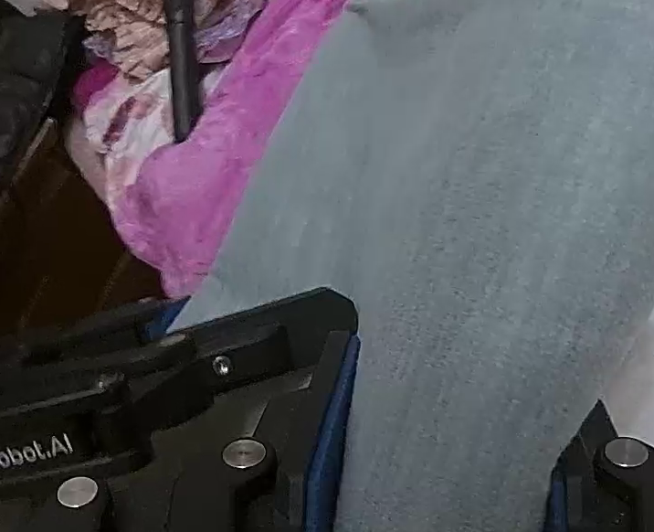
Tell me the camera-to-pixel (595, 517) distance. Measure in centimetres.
6.9 centimetres.
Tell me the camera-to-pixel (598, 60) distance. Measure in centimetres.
8.3 centimetres.
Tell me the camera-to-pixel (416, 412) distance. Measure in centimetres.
8.8 centimetres.
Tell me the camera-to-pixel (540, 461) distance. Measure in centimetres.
7.9 centimetres.
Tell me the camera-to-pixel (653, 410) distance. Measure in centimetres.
16.7 centimetres.
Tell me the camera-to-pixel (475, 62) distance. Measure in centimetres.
10.7 centimetres.
